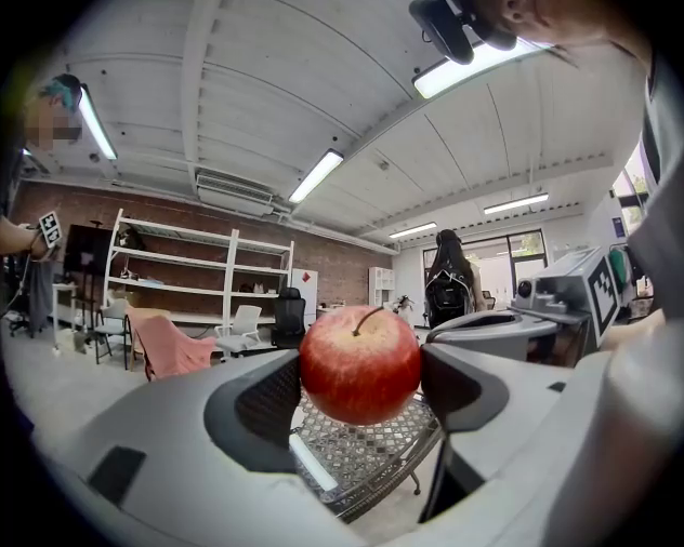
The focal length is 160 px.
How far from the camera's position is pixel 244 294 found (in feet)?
6.871

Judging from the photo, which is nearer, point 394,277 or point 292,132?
point 292,132

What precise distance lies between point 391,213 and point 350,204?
888mm

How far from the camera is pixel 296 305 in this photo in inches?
87.83

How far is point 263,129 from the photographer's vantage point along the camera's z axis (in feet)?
4.138

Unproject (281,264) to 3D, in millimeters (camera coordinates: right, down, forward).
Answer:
(-1100, -167, 2904)

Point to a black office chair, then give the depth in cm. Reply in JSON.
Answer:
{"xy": [288, 317], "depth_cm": 212.4}

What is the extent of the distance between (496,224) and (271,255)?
492.7 centimetres

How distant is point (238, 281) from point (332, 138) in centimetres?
247.8

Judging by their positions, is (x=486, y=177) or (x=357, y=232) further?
(x=357, y=232)

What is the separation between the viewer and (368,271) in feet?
14.943

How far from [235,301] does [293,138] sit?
246.9cm

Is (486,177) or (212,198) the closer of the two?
(486,177)

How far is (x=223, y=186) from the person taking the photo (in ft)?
6.212

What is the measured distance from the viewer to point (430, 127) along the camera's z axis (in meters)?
1.136

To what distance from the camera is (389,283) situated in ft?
15.602

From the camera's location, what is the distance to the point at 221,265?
1953mm

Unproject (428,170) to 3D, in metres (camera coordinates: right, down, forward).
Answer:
(1.124, -1.370, 1.773)

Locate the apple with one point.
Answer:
(360, 364)
